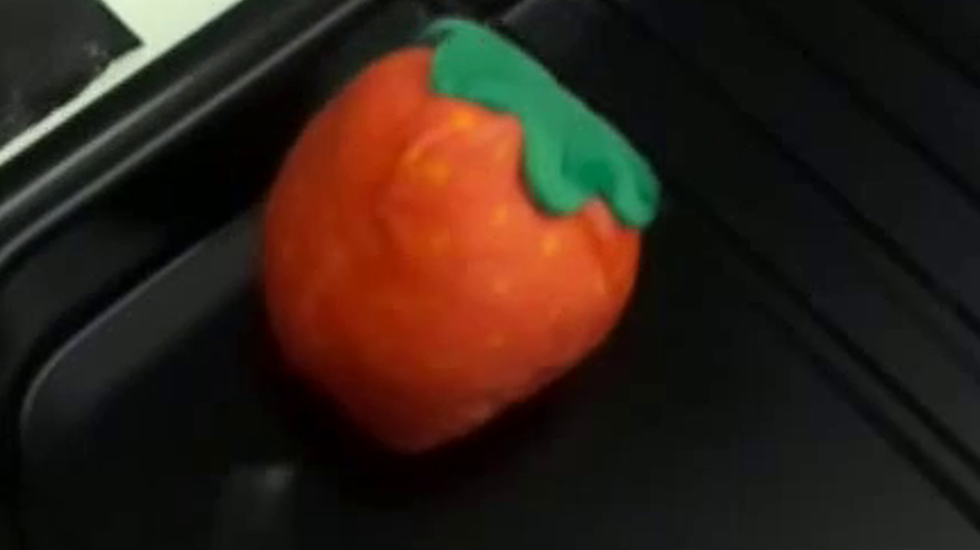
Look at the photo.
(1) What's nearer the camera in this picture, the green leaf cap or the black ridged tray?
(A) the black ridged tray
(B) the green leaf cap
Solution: B
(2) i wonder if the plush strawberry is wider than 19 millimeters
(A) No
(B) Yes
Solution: B
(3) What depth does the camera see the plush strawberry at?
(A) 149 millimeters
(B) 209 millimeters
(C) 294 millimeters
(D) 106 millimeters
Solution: B
